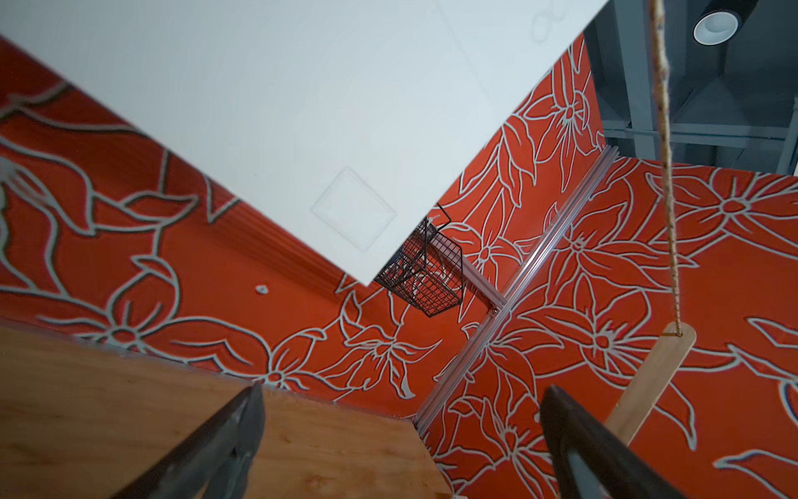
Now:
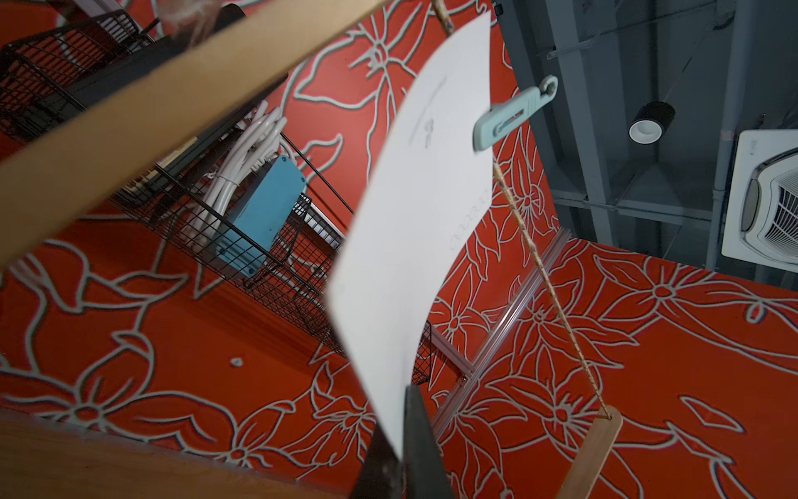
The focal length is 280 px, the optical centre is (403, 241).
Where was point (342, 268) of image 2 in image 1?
moved
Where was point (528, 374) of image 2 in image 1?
[565, 303]
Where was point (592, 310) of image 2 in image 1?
[641, 233]
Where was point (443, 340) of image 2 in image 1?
[473, 270]
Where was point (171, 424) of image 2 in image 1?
[207, 348]
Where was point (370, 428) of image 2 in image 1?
[401, 356]
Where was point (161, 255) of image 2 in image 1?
[165, 173]
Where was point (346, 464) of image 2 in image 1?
[380, 389]
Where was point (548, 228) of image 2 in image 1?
[592, 146]
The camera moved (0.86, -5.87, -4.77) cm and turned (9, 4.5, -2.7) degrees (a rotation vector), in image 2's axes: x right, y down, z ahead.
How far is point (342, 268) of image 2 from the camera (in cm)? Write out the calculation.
Match in image 1: it moved, so can't triangulate
Estimated depth ≈ 5.2 cm
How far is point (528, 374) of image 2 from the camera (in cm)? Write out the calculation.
Match in image 1: (565, 303)
Lens distortion: small, but non-square pixels can throw off triangulation
Estimated depth ≈ 77.4 cm
